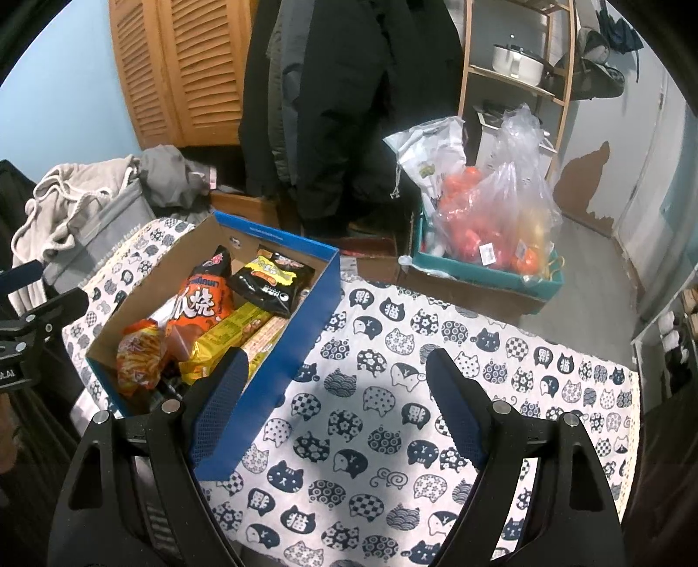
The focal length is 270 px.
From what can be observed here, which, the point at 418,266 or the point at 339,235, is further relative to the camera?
the point at 339,235

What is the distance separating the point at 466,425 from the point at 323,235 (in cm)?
84.6

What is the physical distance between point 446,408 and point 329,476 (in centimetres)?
24.1

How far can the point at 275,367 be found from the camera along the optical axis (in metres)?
0.27

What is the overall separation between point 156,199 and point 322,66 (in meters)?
0.67

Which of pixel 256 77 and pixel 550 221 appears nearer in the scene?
pixel 550 221

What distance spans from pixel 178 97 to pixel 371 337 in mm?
945

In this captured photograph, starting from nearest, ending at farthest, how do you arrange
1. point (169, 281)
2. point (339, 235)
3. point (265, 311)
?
point (265, 311), point (169, 281), point (339, 235)

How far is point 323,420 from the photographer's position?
0.29 meters

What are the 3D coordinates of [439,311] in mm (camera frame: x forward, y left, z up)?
(374, -149, -43)

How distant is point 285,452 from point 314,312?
17.1cm

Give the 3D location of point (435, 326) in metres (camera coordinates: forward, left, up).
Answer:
(0.365, -0.140, -0.064)

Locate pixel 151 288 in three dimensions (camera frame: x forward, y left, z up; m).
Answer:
(0.321, 0.269, -0.009)

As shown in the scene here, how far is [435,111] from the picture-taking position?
48.0cm

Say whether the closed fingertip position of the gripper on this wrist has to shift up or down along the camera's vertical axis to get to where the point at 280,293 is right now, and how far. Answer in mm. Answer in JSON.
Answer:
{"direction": "up", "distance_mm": 24}

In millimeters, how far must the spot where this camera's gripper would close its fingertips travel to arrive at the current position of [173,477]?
96

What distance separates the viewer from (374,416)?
0.30 m

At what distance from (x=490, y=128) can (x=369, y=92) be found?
1.062 ft

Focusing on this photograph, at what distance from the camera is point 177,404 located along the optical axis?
69 mm

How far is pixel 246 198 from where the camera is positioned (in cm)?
88.8

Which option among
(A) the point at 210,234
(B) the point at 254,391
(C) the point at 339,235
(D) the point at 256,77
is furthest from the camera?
(C) the point at 339,235

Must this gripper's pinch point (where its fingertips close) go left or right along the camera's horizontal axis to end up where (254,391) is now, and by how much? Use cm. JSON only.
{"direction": "left", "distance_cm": 8.2}

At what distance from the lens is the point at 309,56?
1.275 ft

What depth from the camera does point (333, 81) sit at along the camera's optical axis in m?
0.41

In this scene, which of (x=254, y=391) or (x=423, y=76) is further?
(x=423, y=76)

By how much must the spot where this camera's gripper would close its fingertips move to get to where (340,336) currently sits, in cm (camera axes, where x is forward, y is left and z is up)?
(23.0, -0.2, -3.7)

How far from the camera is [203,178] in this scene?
842 millimetres
